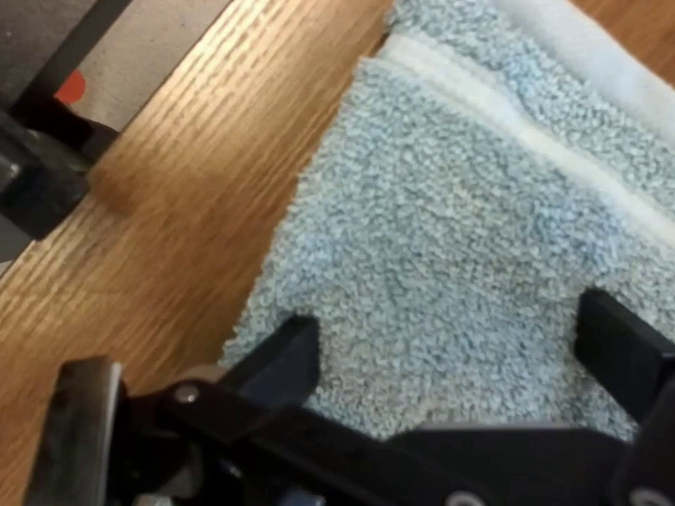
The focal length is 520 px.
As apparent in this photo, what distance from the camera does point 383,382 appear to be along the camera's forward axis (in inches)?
5.77

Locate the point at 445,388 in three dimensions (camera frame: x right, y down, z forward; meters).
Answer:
(0.031, 0.039, 0.147)

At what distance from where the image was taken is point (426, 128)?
0.471 feet

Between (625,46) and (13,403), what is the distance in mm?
206

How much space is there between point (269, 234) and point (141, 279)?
0.123 feet

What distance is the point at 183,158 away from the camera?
0.470 feet

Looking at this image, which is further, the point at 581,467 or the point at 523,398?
the point at 523,398

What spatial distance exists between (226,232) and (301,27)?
60 millimetres

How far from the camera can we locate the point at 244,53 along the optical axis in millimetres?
142

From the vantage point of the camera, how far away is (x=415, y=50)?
0.474 ft

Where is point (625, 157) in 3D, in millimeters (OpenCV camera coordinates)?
(84, -28, 148)

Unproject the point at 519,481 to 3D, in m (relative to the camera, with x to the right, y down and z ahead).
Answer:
(0.028, 0.035, 0.079)

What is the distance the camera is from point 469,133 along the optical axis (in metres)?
0.14

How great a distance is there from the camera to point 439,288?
0.15 meters

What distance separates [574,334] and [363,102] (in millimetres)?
91

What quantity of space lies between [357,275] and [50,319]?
0.280 ft

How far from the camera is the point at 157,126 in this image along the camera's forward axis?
0.14 m

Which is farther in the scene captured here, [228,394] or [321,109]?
[321,109]

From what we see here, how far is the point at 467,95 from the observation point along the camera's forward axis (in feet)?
0.47

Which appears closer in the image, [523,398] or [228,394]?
[228,394]
